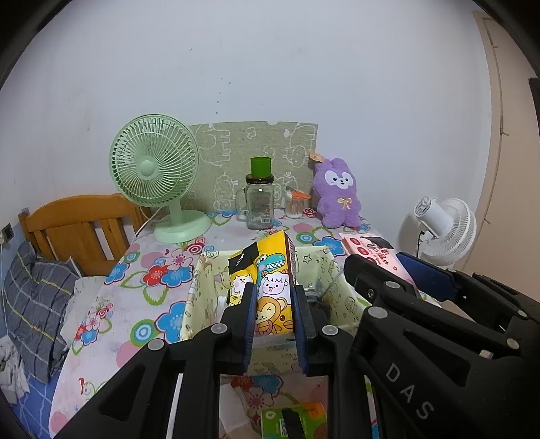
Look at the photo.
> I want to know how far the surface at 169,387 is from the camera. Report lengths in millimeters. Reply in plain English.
In this image, the depth of the surface at 169,387 is roughly 51 mm.
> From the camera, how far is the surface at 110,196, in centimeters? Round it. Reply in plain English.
Relative to the camera, the surface at 110,196 sits at a depth of 54 cm.
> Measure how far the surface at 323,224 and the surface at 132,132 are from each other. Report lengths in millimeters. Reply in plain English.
A straight line from the surface at 323,224 to the surface at 132,132 would be 532 mm long.
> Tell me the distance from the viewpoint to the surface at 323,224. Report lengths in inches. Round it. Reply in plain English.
The distance from the camera to the surface at 323,224 is 23 in.
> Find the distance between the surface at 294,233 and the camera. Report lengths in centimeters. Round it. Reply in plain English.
The surface at 294,233 appears at a camera distance of 54 cm.
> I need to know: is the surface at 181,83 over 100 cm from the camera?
no
